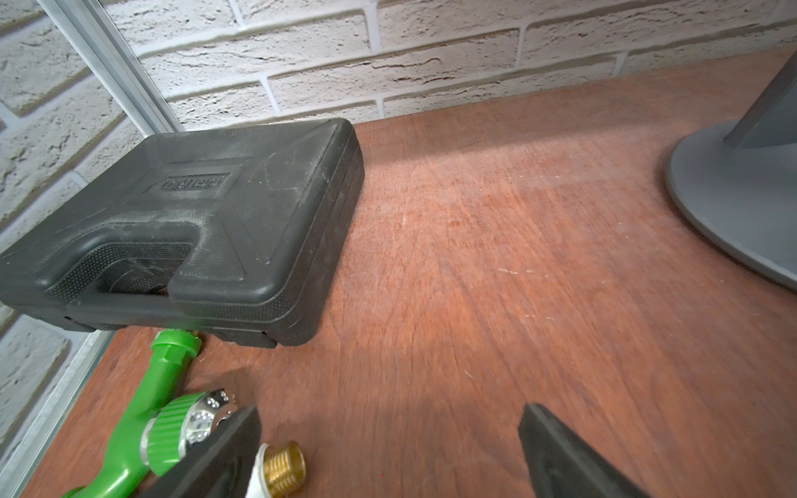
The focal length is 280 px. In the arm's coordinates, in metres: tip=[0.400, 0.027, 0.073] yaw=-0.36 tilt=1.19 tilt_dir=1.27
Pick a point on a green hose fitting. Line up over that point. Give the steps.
Green hose fitting: at (175, 345)
Going straight down, the gripper lands at: (411, 443)
Error right in the image ~ -0.148 m
Error up in the image ~ 0.050 m
Image right, in the arm's axes = (cos(yaw), sin(yaw)) = (cos(-0.36), sin(-0.36)) = (0.936, -0.352)
Image up, in the arm's axes = (-sin(yaw), cos(yaw)) = (0.352, 0.936)
Move = error right * image right + error up * image up = -0.148 * (0.936, -0.352) + 0.050 * (0.352, 0.936) = (-0.121, 0.099) m
New position = tip + move = (0.400, 0.027) + (-0.121, 0.099) = (0.279, 0.126) m
Length of the move = sqrt((-0.121)**2 + 0.099**2) = 0.156 m
Lined up already (within 0.02 m)? 0.156 >= 0.02, so no
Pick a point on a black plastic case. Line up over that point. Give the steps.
Black plastic case: at (200, 239)
Going straight down, the gripper lands at: (411, 443)
Error right in the image ~ -0.123 m
Error up in the image ~ 0.095 m
Image right, in the arm's axes = (cos(yaw), sin(yaw)) = (cos(-0.36), sin(-0.36)) = (0.936, -0.352)
Image up, in the arm's axes = (-sin(yaw), cos(yaw)) = (0.352, 0.936)
Move = error right * image right + error up * image up = -0.123 * (0.936, -0.352) + 0.095 * (0.352, 0.936) = (-0.082, 0.132) m
New position = tip + move = (0.400, 0.027) + (-0.082, 0.132) = (0.318, 0.159) m
Length of the move = sqrt((-0.082)**2 + 0.132**2) = 0.155 m
Lined up already (within 0.02 m)? 0.155 >= 0.02, so no
